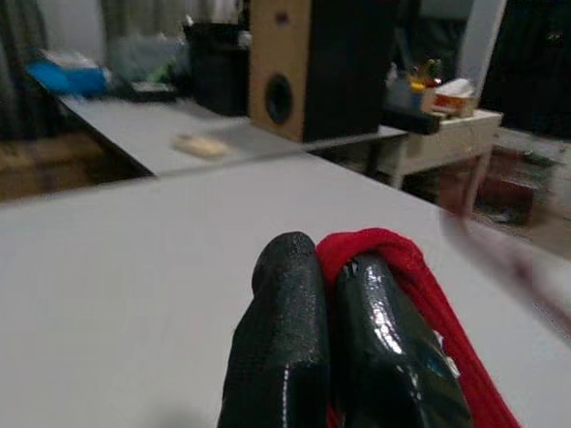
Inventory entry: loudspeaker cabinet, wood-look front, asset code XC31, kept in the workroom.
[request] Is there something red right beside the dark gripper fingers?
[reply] Yes, a strip of something red runs between and alongside the fingers.
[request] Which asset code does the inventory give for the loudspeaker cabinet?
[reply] The asset code given for the loudspeaker cabinet is XC31.
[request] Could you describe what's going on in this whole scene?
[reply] A pale tabletop fills much of the view, with dark gripper fingers and something red reaching in from the bottom. Behind it is a cluttered room with a speaker, a blue item and dark containers on another table, and a small stand holding assorted items on the right. The picture is somewhat blurry and dimly lit.
[request] Looking at this photo, what's the depth of the point at x=7, y=180? A rough figure will do. Write numbers in words.
[reply] one hundred centimetres
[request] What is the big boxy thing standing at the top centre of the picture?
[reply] A loudspeaker
